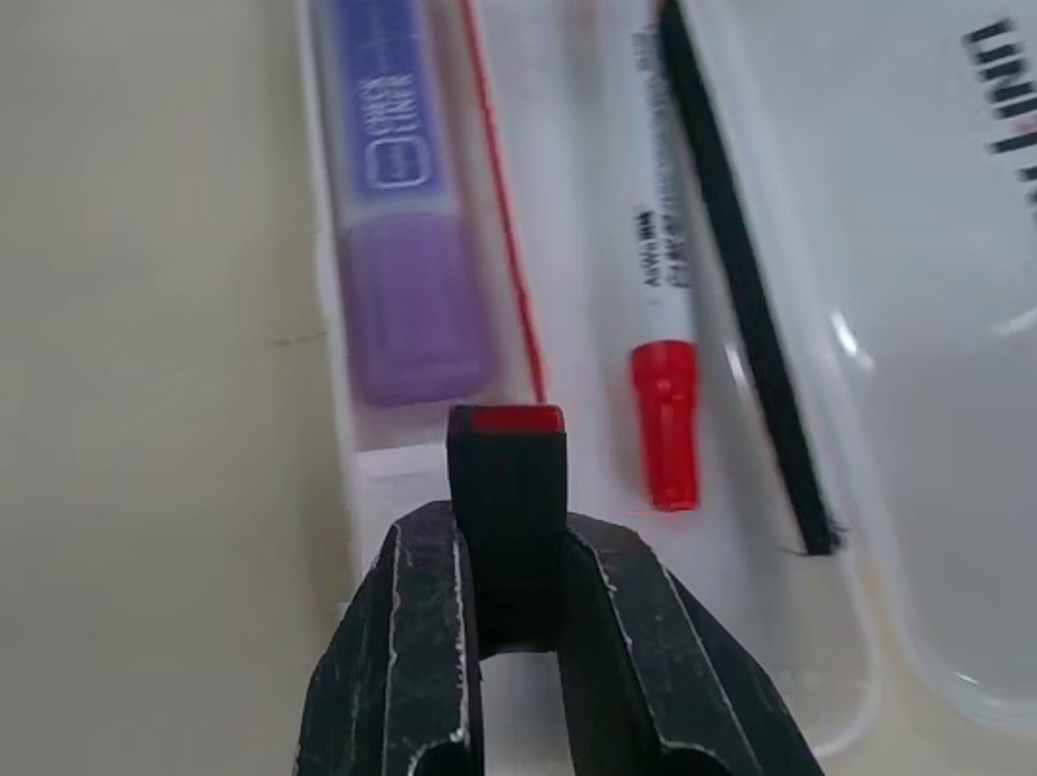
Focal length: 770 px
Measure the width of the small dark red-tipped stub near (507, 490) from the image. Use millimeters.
12
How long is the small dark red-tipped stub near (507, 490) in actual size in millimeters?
28
